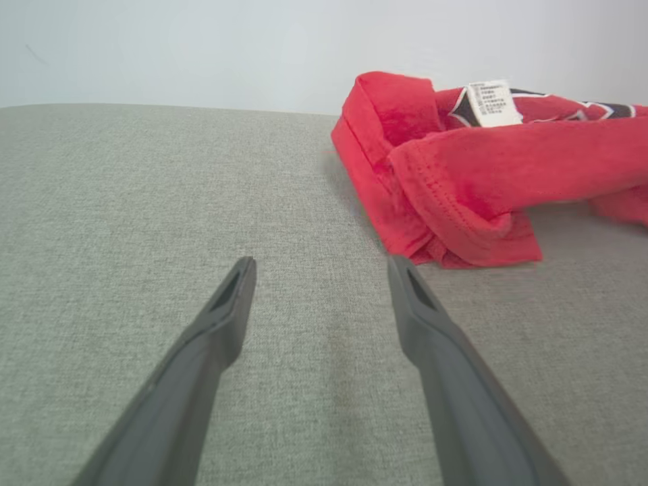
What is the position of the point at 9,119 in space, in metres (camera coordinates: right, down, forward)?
(-0.323, -0.128, 0.317)

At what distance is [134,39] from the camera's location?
18.93 inches

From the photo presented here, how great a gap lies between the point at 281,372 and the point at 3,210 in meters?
0.212

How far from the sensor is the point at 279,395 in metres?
0.140

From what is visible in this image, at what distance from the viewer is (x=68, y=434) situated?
12.0 cm

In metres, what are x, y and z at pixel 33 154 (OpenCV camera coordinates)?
(-0.240, -0.074, 0.258)

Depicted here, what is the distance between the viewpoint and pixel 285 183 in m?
0.250

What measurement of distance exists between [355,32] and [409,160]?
1.447 ft

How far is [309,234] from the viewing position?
0.689 feet

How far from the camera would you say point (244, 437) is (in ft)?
0.420

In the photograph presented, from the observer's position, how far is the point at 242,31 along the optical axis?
495mm

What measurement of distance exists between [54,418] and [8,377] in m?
0.031

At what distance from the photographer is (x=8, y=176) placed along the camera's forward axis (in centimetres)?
23.0

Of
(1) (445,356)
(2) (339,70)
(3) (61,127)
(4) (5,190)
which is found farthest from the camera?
(2) (339,70)

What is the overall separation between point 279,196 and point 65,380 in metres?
0.161

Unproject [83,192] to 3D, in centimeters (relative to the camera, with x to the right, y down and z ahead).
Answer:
(-16.7, -3.5, 22.0)

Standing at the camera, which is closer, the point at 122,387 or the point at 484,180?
the point at 122,387

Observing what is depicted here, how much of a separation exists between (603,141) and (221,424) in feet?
0.805

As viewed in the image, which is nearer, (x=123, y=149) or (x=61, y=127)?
(x=123, y=149)

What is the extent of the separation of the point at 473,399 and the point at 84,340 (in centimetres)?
16.5

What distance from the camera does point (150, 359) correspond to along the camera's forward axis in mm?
144

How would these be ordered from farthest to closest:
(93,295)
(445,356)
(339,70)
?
(339,70) > (93,295) > (445,356)

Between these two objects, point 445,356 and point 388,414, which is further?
point 388,414
